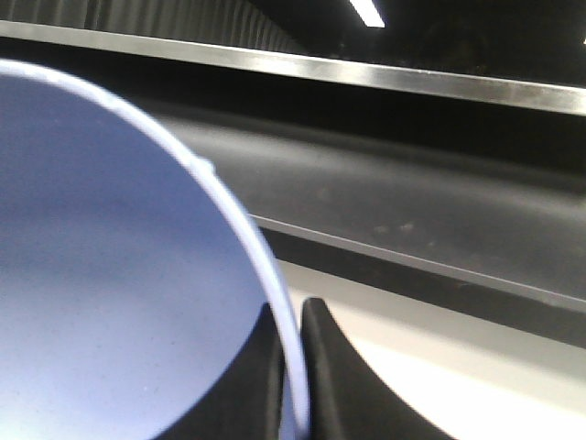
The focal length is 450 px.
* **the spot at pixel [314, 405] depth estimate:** 74 millimetres
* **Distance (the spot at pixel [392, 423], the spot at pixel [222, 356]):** 90 millimetres
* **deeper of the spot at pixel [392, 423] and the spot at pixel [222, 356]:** the spot at pixel [222, 356]
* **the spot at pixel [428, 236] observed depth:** 306 millimetres
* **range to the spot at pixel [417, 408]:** 332 millimetres
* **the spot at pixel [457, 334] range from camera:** 331 millimetres
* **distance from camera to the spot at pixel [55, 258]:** 151 millimetres
